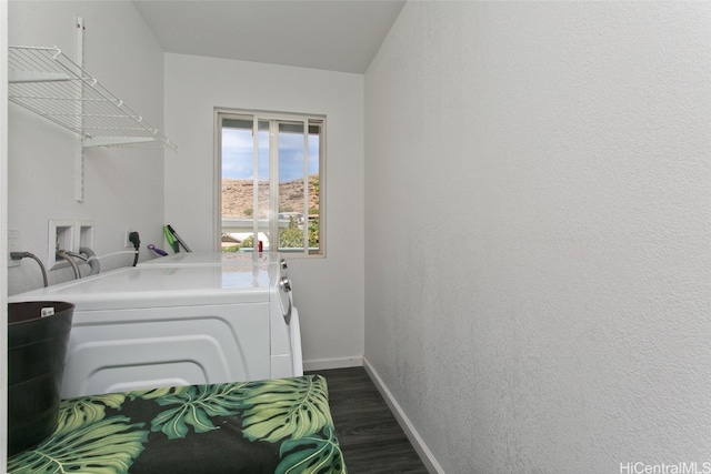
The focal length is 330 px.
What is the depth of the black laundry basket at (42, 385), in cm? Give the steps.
Endpoints: (37, 301), (37, 445)
True span: about 24.2 cm
Apparent span = 445 - 301 = 144 px
Depth = focal length * true span / apparent span = 330 * 24.2 / 144 = 55.5 cm
